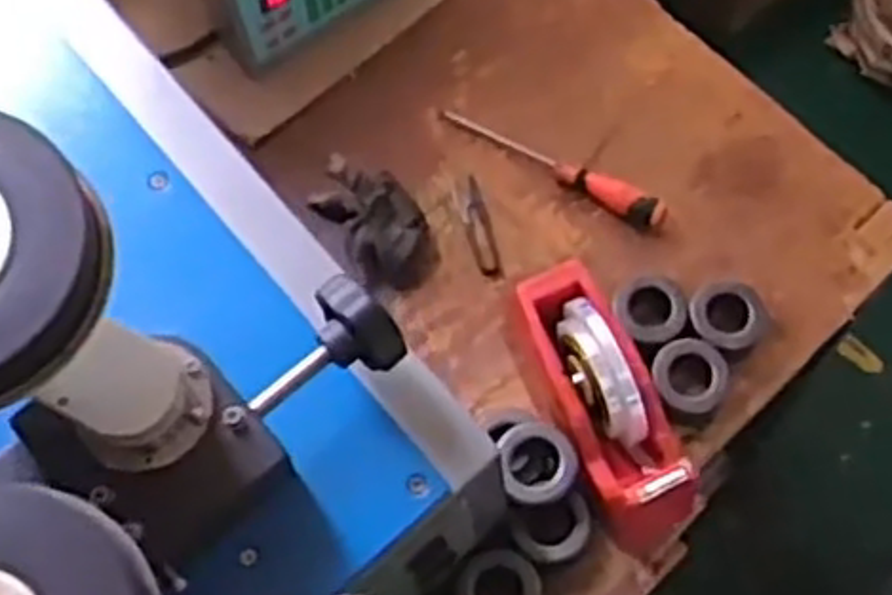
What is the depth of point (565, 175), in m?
1.024
